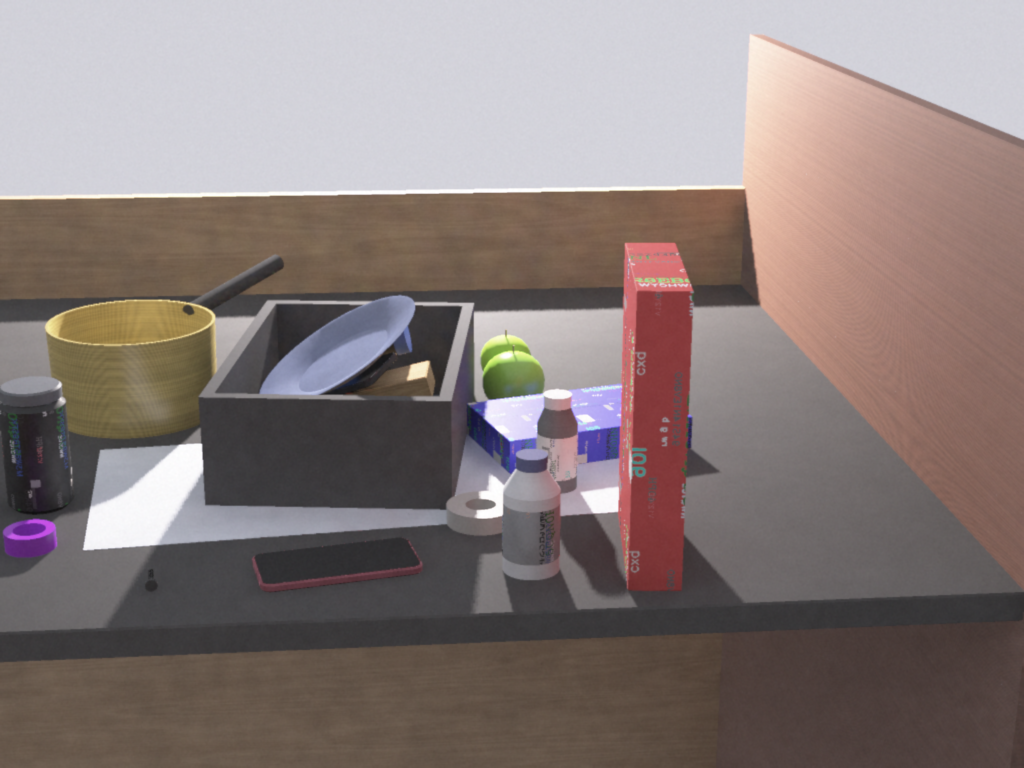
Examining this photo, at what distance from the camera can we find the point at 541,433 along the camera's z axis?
165.6 cm

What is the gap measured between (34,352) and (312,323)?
0.46 meters

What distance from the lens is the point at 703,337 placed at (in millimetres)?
2232

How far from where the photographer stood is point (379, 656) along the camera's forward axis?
2.67 m

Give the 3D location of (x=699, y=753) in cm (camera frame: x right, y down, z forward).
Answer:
(33.6, 66.2, 278.9)

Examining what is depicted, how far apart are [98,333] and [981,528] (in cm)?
109.2

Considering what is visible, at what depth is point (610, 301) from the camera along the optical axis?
241.8cm

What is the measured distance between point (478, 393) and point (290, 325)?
0.829 feet

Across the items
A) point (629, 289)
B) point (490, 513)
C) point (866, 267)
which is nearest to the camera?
point (629, 289)

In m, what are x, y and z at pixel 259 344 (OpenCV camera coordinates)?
(-0.299, -0.047, 1.843)

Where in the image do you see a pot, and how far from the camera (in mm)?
(140, 372), 1804 mm

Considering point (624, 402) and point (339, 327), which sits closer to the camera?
point (624, 402)

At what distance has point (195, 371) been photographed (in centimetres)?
185.0

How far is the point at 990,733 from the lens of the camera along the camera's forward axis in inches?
60.51

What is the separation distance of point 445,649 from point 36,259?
36.91 inches

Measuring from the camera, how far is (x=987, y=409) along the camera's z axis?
152.4cm

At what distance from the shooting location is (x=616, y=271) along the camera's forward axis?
8.185 ft
